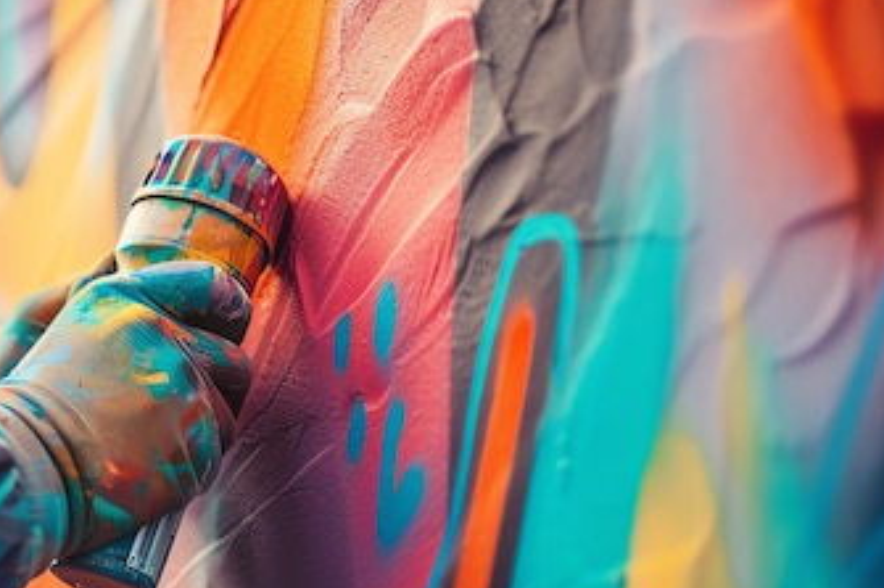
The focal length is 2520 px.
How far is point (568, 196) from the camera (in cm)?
97.2
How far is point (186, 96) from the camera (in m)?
1.187
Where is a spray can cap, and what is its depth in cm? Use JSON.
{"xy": [220, 183], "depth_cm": 105.1}
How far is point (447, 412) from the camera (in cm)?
100.9
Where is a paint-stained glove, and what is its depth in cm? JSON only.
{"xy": [130, 394], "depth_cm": 95.3}
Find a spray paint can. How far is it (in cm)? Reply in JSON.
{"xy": [193, 230], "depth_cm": 104.0}
